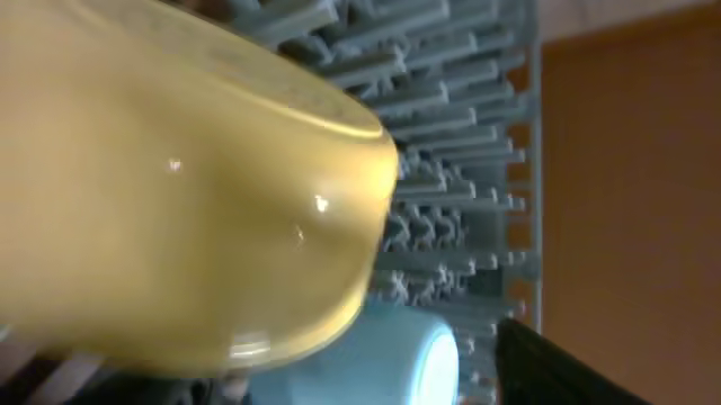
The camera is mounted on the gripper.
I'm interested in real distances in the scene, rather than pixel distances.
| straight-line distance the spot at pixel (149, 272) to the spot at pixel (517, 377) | 0.08 m |
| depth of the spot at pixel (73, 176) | 0.07 m |
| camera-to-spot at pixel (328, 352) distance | 0.16 m |
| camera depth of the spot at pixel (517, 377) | 0.08 m |
